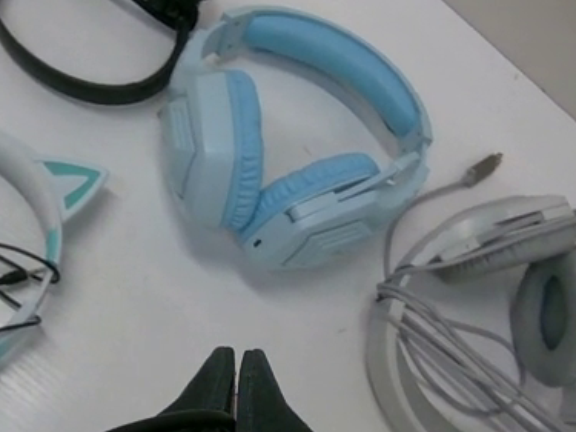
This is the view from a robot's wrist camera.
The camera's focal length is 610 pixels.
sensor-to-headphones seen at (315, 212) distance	383 mm
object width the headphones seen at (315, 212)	184 mm
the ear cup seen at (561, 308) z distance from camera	473 mm
